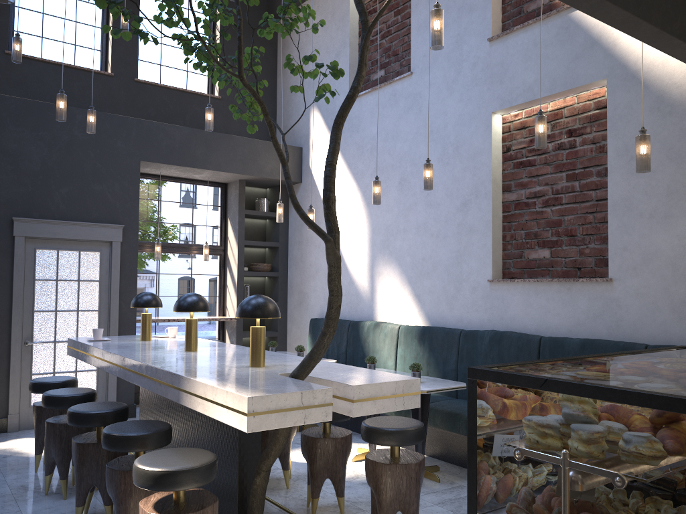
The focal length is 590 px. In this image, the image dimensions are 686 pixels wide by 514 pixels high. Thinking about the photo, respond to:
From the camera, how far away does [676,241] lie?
4236 mm

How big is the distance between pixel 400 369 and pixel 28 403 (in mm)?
3922

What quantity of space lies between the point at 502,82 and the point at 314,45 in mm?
3523

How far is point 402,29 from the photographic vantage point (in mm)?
6941

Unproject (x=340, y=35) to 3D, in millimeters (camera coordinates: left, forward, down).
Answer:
(30, 7703, -2953)

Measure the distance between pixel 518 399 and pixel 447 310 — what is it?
4.60 metres

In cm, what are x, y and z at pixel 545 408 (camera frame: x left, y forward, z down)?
(-47, 138, 34)

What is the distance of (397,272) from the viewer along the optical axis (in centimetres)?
664

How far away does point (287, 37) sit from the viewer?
883 cm

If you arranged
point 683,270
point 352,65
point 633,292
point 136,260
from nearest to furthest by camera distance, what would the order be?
point 683,270
point 633,292
point 136,260
point 352,65

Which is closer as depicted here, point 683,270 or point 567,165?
point 683,270

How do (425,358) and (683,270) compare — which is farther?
(425,358)

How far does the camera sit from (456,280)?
19.4 feet

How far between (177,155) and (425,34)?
3.25 meters

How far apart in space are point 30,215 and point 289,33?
429 centimetres

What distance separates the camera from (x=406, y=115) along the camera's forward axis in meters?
6.62

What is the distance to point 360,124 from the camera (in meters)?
7.30

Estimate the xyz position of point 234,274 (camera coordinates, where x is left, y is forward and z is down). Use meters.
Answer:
(1.48, 8.15, 0.17)

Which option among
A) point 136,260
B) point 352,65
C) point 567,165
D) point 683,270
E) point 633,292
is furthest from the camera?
point 352,65

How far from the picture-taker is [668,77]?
14.2ft

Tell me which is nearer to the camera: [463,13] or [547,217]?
[547,217]

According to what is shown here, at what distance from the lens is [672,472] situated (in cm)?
115

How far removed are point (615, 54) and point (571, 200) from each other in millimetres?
1194
